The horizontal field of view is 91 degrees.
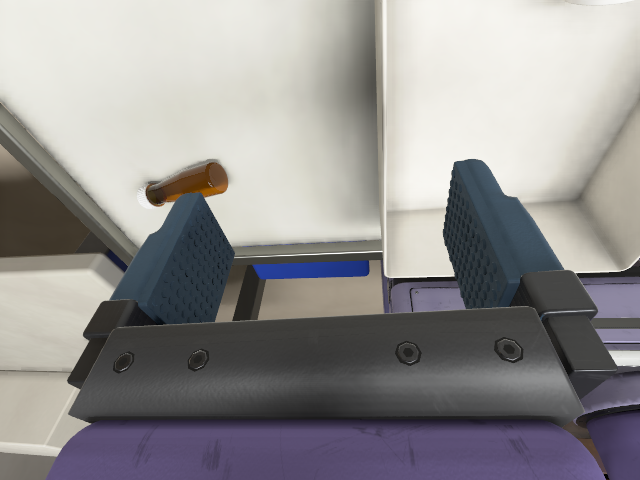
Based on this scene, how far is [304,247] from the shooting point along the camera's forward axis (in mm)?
526

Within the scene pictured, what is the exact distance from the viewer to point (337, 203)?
18.08 inches

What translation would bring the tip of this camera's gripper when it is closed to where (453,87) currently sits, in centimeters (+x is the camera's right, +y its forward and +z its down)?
(13.3, 19.1, -14.5)

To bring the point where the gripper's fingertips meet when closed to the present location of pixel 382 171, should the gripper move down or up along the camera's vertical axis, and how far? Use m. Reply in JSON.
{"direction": "up", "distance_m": 0.050}

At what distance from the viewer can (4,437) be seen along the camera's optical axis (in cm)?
111.4

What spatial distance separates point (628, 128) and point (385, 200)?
276 mm

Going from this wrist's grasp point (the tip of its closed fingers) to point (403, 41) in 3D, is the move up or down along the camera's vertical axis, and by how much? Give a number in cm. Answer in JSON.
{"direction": "up", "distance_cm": 17.4}

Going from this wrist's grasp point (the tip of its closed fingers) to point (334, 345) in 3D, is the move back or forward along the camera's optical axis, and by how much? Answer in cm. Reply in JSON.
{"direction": "back", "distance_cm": 6.7}

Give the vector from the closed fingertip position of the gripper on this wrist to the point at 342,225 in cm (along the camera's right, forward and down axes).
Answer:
(3.2, 36.3, -1.2)

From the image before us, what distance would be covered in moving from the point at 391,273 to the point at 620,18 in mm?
309

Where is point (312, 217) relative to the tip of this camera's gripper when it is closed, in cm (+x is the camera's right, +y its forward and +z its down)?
(-1.5, 35.4, -2.4)

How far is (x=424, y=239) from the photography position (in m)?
0.412

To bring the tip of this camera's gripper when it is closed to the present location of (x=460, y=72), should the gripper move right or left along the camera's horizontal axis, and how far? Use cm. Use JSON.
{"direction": "right", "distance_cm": 13.6}

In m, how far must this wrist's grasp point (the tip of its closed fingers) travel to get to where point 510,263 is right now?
0.071

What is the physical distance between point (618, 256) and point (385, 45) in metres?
0.358

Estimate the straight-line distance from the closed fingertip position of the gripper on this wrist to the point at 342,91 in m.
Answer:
0.253

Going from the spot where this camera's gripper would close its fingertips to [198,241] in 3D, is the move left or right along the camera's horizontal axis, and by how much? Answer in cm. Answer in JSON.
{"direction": "left", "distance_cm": 4.9}

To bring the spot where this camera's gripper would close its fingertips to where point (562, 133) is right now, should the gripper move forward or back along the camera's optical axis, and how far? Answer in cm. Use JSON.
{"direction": "forward", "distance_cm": 22.0}

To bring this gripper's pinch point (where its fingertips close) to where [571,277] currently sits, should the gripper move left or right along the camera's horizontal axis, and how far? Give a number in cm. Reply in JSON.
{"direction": "right", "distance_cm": 5.3}

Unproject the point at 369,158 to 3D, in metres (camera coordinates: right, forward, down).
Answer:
(0.062, 0.397, -0.103)
